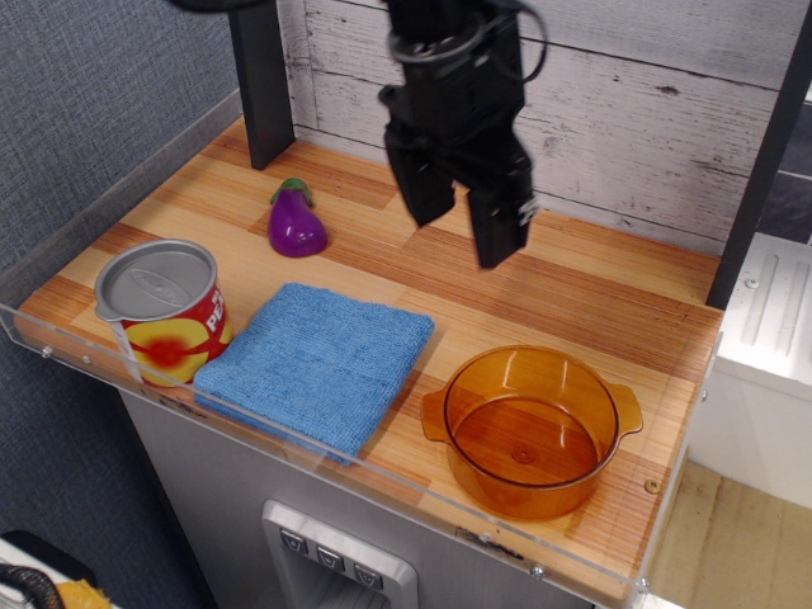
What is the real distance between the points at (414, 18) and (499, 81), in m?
0.052
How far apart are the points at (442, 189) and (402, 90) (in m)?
0.057
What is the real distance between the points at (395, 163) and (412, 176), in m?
0.012
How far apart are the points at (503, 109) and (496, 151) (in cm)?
2.8
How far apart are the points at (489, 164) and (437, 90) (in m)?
0.038
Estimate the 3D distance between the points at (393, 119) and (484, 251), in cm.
8.4
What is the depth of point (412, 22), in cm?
30.8
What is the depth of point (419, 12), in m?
0.303
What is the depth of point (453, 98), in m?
0.326
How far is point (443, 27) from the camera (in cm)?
30.4
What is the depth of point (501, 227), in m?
0.350
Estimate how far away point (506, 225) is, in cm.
36.6
